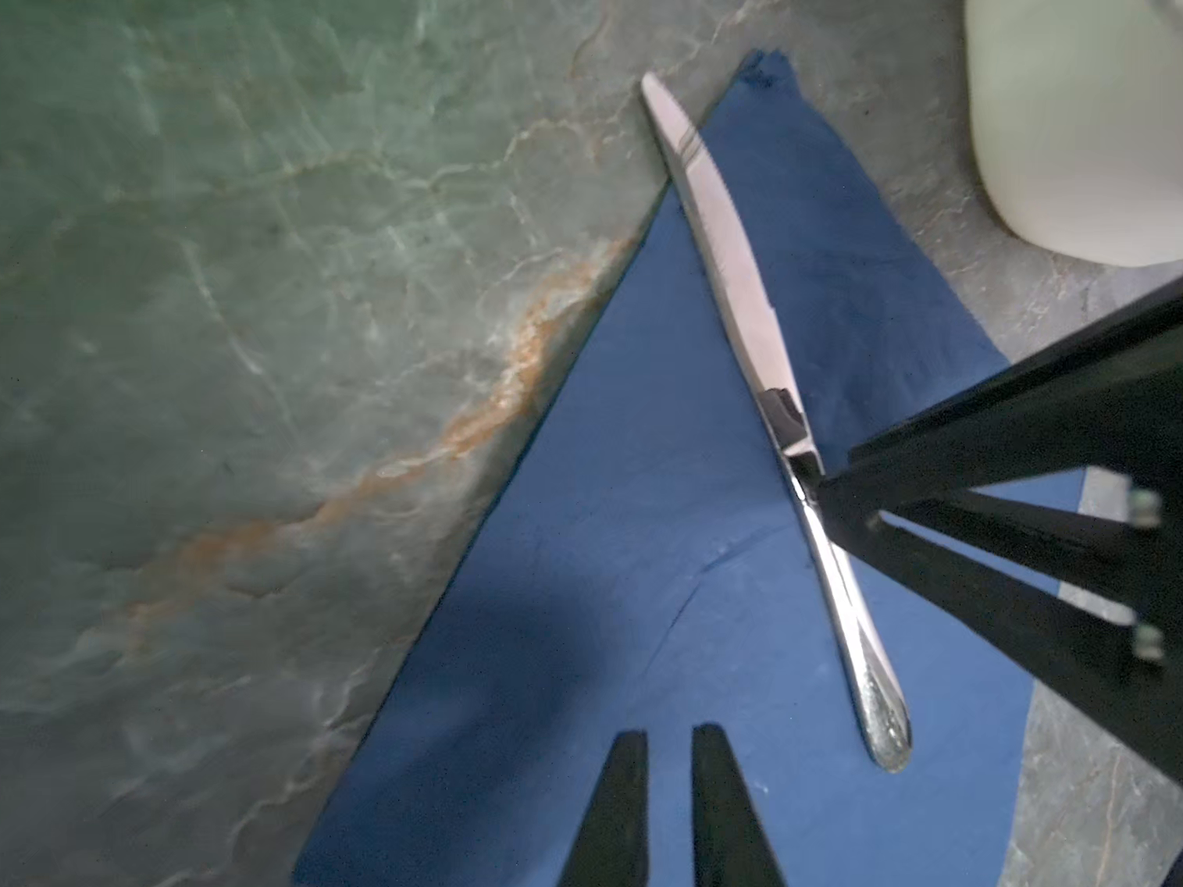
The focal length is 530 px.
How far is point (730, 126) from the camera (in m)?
0.14
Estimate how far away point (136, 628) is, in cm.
8.3
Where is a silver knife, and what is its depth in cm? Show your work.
Location: (744, 299)
Opposite edges: (669, 92), (903, 767)
Size in the image = sqrt((903 - 669)^2 + (767 - 92)^2) = 714 px
Actual size ≈ 19.1 cm
Distance from the camera = focal length * actual size / size in the image = 530 * 19.1 / 714 = 14.2 cm
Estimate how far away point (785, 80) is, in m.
0.15
